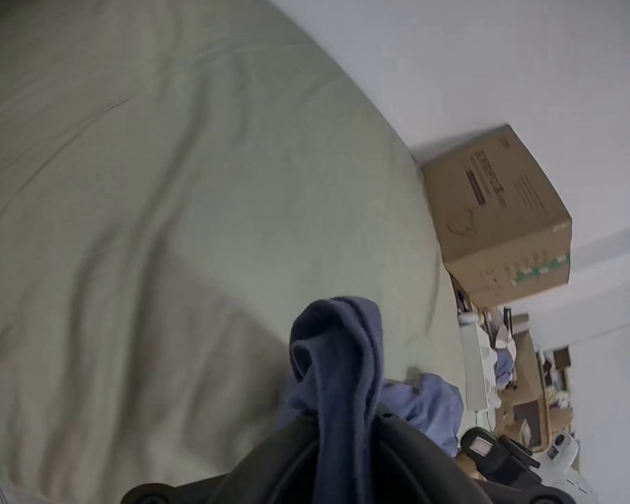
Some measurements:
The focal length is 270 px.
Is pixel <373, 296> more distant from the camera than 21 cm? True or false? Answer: True
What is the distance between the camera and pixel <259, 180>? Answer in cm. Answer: 34.8
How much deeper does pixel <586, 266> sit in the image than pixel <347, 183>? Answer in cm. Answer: 103.7
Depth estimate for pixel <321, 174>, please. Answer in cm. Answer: 46.4
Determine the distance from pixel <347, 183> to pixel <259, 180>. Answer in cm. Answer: 23.1
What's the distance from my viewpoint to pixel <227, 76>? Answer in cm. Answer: 37.4
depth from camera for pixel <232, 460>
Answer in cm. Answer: 17.7
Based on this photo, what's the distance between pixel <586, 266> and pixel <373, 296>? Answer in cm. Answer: 258.8
